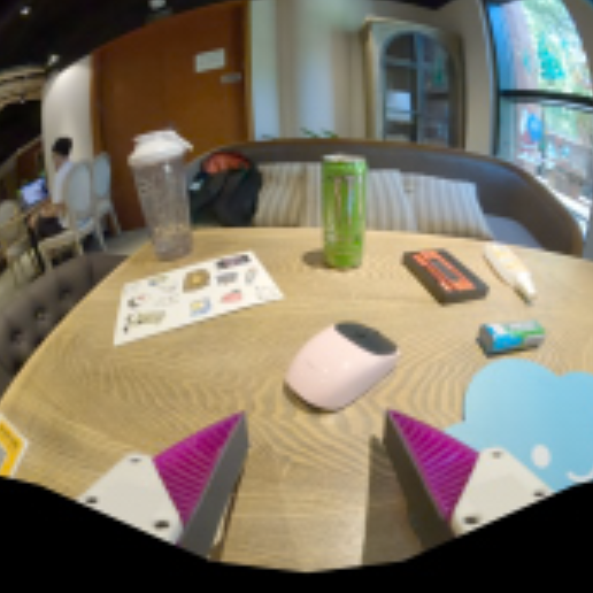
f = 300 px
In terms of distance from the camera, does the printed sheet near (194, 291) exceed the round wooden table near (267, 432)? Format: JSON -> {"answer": true}
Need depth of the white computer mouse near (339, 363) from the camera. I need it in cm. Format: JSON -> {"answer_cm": 22.8}
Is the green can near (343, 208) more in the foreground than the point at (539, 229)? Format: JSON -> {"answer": true}
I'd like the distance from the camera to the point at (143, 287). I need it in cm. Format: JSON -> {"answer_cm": 40.7}
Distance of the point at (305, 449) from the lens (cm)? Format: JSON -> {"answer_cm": 19.6}
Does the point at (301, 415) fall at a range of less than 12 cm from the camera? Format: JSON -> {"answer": false}
